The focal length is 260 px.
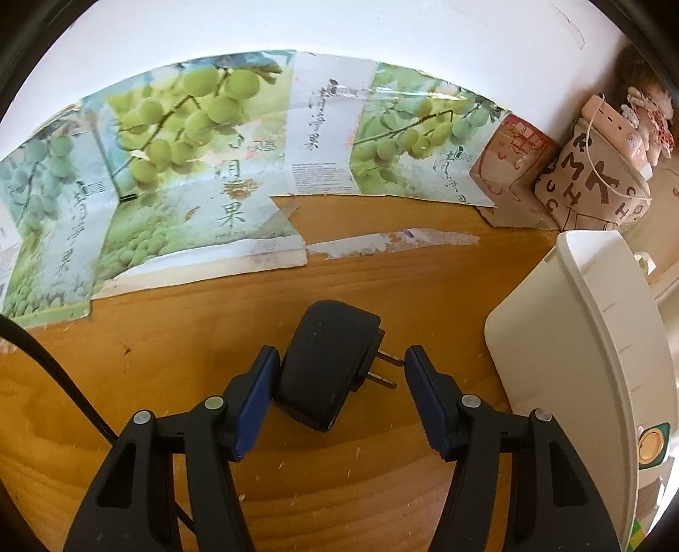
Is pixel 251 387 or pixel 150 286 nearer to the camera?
pixel 251 387

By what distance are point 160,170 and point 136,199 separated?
0.110ft

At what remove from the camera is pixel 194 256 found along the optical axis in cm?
14.7

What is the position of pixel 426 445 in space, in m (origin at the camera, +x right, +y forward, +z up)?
(0.047, 0.116, -0.087)

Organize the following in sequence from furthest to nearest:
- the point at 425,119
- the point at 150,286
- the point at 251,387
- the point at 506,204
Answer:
the point at 506,204
the point at 425,119
the point at 150,286
the point at 251,387

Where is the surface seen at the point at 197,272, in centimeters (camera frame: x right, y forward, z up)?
(-8.7, 14.2, 0.7)

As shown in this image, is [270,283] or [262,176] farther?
[262,176]

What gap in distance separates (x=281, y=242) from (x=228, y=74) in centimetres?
12.6

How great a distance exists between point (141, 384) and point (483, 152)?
0.369 metres

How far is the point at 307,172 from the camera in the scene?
0.681 feet

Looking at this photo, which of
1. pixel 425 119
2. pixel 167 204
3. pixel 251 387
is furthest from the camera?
pixel 425 119

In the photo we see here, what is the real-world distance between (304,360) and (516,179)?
38.7 centimetres

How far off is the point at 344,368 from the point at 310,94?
0.181m

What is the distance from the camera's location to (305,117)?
17.0 centimetres

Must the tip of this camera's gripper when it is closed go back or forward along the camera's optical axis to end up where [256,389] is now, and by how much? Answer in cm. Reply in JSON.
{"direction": "back", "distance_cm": 5.1}

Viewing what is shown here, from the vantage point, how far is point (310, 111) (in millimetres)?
166

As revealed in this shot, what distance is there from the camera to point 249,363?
124 millimetres

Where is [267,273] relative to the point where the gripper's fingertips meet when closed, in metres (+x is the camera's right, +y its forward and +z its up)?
(-0.043, 0.023, 0.041)

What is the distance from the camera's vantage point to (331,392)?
0.097 metres

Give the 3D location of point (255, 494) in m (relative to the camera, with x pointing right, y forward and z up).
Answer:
(-0.040, 0.088, -0.099)

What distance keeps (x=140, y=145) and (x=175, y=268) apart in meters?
0.106

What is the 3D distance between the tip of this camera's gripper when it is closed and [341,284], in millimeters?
45

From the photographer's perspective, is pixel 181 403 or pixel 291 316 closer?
pixel 181 403

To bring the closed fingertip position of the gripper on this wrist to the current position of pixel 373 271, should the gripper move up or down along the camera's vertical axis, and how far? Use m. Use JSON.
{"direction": "up", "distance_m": 0.043}

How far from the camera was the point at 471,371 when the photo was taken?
144 millimetres

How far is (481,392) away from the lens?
0.450 ft

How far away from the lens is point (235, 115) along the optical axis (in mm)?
149
